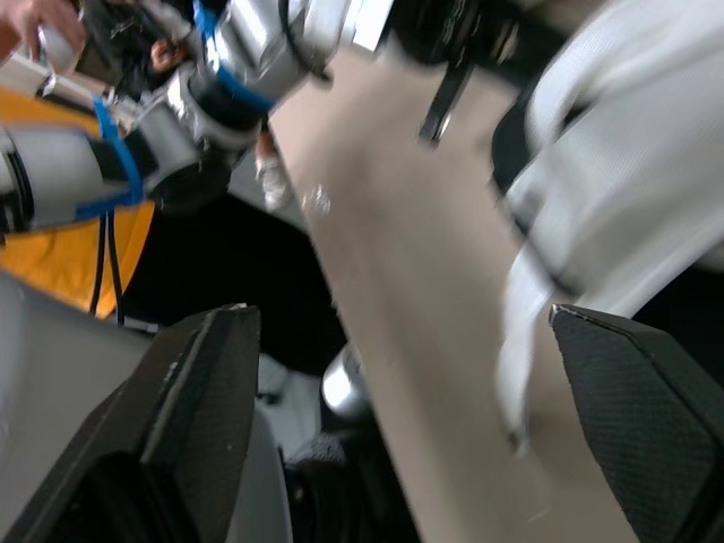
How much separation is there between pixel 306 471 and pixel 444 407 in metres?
0.15

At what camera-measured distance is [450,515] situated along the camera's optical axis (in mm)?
183

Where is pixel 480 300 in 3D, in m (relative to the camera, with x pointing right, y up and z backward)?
(0.055, -0.011, -0.207)

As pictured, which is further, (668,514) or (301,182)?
(301,182)

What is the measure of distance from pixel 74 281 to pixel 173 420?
0.68 m

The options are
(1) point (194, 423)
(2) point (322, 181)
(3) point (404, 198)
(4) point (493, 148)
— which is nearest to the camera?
(1) point (194, 423)

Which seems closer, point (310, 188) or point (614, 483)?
point (614, 483)

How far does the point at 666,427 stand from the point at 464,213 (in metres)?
0.18

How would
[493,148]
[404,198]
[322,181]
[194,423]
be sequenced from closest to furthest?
[194,423] < [493,148] < [404,198] < [322,181]

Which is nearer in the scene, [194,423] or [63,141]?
[194,423]

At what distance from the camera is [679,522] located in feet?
0.21

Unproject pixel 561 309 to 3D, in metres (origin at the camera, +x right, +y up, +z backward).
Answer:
(0.045, -0.007, -0.099)

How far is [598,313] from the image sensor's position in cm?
8.8

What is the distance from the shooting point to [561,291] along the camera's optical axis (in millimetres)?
167

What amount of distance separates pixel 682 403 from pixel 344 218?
0.27 metres

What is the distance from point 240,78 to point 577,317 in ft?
0.86

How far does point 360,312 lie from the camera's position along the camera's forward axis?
0.27 m

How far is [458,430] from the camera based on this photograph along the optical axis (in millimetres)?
193

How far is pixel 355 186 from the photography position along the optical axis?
1.040 ft

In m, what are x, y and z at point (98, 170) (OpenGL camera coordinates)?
(-0.174, 0.071, -0.291)

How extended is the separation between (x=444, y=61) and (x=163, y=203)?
9.13 inches

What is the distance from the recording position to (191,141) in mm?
319

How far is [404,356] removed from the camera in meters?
0.23
